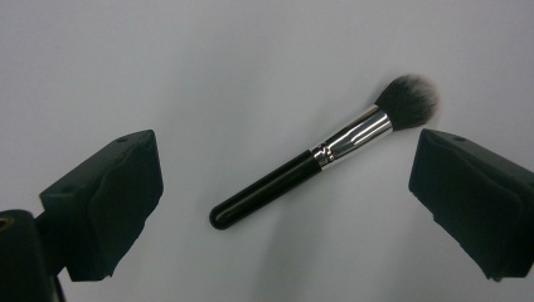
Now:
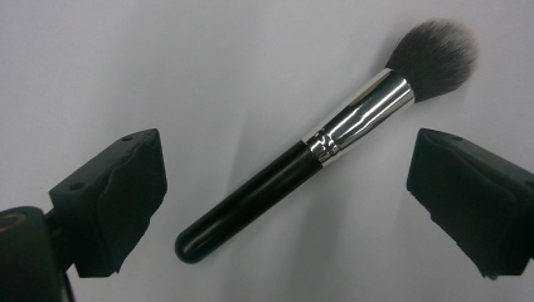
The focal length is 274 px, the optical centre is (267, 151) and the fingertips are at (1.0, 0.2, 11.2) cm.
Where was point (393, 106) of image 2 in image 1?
[376, 131]
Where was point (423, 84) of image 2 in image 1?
[399, 118]
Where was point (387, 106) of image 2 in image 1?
[372, 131]
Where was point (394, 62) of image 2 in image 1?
[380, 100]
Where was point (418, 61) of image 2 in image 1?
[395, 101]
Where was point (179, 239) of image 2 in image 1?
[214, 210]
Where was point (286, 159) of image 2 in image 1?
[295, 162]
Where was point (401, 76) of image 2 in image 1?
[383, 111]
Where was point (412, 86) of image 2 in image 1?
[390, 119]
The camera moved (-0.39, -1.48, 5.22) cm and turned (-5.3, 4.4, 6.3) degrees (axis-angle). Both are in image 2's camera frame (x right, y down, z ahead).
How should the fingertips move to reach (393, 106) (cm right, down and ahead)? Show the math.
Match in image 1: (376, 131)
Lens distortion: small
With the camera's turn undone = (376, 131) rotated by (5.3, -4.4, -6.3) degrees = (349, 96)
Disparity in x = 349 − 393 = -44 px
Pixels from centre = 349 − 267 = 82 px
Depth = (focal length × move right − pixels from centre × move ahead) ÷ disparity = (274 × (-0.39) − 82 × 5.22) ÷ (-44) = (-106.86 − 428.04) ÷ (-44) = -534.9 ÷ (-44) = 12.2 cm
Right of the camera = (x − centre x) × depth ÷ focal length = (393 − 267) × 12.2 ÷ 274 = 5.6 cm
Down from the camera = (y − centre y) × depth ÷ focal length = (106 − 151) × 12.2 ÷ 274 = -2.0 cm
From the fingertips = (right, down, depth) − fingertips = (5.6, -2.0, 12.2) − (1.0, 0.2, 11.2) = (4.6, -2.2, 1.0) cm
If I closed now, would that point be between the fingertips? no
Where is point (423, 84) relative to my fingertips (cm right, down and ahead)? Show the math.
Match in image 1: (399, 118)
Lens distortion: small
With the camera's turn undone = (399, 118) rotated by (5.3, -4.4, -6.3) degrees = (370, 80)
Disparity in x = 370 − 423 = -53 px
Pixels from centre = 370 − 267 = 103 px
Depth = (focal length × move right − pixels from centre × move ahead) ÷ disparity = (274 × (-0.39) − 103 × 5.22) ÷ (-53) = (-106.86 − 537.66) ÷ (-53) = -644.52 ÷ (-53) = 12.2 cm
Right of the camera = (x − centre x) × depth ÷ focal length = (423 − 267) × 12.2 ÷ 274 = 6.9 cm
Down from the camera = (y − centre y) × depth ÷ focal length = (84 − 151) × 12.2 ÷ 274 = -3.0 cm
From the fingertips = (right, down, depth) − fingertips = (6.9, -3.0, 12.2) − (1.0, 0.2, 11.2) = (5.9, -3.2, 1.0) cm
If I closed now, would that point be between the fingertips? no
